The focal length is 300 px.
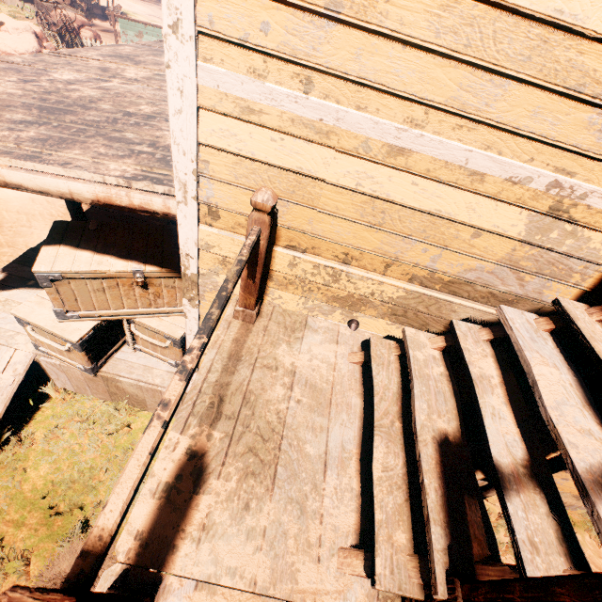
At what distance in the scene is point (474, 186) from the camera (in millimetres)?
1904

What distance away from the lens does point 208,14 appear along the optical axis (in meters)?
1.54

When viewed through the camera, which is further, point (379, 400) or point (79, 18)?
point (79, 18)

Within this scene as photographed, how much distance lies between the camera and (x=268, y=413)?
2.12 m

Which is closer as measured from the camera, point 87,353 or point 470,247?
point 470,247

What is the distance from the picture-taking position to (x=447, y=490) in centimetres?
160

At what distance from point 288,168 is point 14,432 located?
559 centimetres

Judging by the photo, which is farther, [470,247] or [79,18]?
[79,18]

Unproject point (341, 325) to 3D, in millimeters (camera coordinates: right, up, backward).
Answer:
(390, -238, -2871)

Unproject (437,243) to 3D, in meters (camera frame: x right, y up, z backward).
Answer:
(1.00, 0.42, -2.21)

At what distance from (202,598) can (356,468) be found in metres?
1.06

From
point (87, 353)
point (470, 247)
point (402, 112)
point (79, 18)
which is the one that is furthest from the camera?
point (79, 18)

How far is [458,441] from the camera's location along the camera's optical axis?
1.82m

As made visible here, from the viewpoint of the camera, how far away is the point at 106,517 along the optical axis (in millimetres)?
837

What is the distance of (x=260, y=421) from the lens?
6.77 ft

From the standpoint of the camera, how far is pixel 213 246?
2539mm

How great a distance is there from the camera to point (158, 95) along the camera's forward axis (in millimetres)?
4164

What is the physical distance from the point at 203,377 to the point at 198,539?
943 mm

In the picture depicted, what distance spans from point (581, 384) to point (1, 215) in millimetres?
11077

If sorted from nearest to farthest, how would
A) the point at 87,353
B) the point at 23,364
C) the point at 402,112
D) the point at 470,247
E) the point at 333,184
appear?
the point at 402,112
the point at 333,184
the point at 470,247
the point at 87,353
the point at 23,364

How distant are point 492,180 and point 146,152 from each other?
9.03ft

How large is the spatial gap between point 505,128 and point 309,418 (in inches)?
84.8

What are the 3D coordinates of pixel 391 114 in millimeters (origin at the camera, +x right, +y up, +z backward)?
(518, 1066, -1719)
